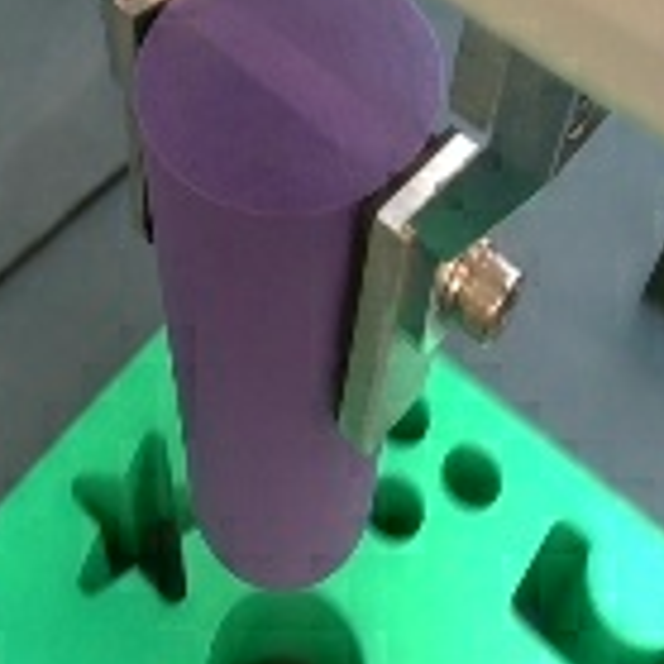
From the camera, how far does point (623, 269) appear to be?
41.1 cm

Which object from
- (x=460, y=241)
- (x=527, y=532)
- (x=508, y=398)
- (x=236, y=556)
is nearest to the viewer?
(x=460, y=241)

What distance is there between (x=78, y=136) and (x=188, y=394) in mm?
290

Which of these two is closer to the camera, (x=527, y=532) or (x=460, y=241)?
(x=460, y=241)

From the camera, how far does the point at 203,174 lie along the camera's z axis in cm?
11.1

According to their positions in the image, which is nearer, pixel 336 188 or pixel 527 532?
pixel 336 188

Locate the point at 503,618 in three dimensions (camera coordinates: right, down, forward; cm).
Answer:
(5.7, 7.2, 25.3)

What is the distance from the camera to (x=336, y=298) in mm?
121

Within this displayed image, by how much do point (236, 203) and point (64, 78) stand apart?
1.069 feet

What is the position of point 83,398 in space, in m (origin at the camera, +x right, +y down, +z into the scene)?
(-0.117, 0.023, 0.341)

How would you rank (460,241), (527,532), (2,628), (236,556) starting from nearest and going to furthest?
(460,241), (236,556), (2,628), (527,532)

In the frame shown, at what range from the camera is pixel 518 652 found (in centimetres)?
24.8

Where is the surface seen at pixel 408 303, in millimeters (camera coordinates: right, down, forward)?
(11, -3, 112)

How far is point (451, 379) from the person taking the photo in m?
0.301

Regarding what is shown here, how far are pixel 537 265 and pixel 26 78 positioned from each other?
10.78 inches

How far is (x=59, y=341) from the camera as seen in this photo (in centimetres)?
35.8

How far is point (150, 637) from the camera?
0.774 ft

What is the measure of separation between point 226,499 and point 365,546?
0.359 ft

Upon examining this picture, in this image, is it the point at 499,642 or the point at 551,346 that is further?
the point at 551,346

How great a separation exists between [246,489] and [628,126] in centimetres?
38.5

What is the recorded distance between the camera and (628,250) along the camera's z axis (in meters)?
0.419

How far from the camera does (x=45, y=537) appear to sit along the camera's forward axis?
251 mm

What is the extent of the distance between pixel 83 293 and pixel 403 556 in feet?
0.668
